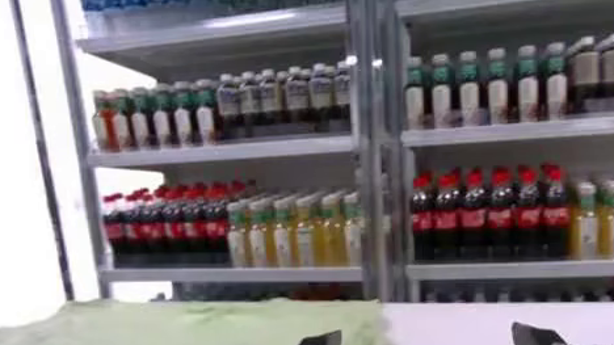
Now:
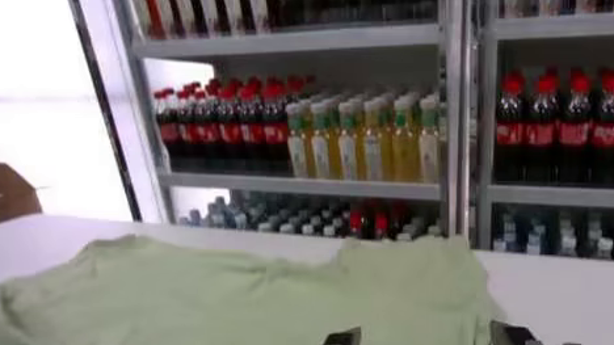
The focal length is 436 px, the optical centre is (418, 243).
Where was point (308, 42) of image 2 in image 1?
[248, 152]
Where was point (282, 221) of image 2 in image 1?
hidden
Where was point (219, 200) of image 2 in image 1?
[160, 295]
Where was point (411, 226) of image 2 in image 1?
hidden
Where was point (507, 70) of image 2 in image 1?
[422, 171]
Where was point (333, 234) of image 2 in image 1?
hidden
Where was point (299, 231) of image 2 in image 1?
hidden
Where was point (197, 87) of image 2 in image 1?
[145, 191]
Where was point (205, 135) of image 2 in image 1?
[150, 233]
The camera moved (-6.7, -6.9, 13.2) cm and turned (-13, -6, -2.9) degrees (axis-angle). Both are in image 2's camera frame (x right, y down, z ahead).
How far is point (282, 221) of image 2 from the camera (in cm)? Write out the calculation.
Same point in image 1: hidden, so can't triangulate
Estimated depth ≈ 131.8 cm
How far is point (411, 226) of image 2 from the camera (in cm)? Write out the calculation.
Same point in image 1: hidden, so can't triangulate
Estimated depth ≈ 119.7 cm
